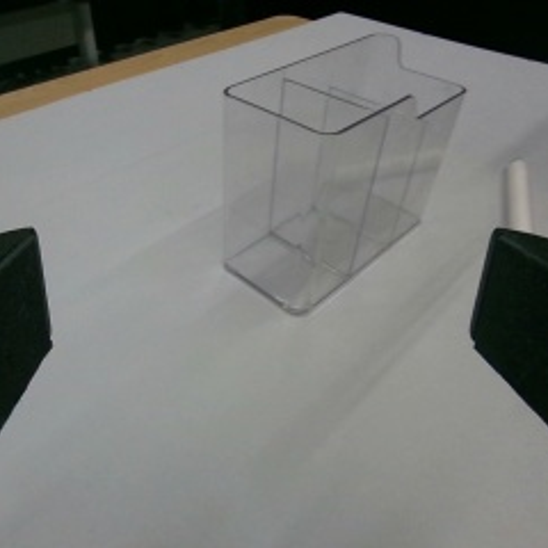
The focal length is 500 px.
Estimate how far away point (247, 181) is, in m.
0.234
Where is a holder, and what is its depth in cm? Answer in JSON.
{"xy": [336, 172], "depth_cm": 20.4}
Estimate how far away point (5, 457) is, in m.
0.199
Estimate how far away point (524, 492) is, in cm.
18.9
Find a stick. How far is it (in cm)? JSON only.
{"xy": [517, 192], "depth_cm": 33.0}
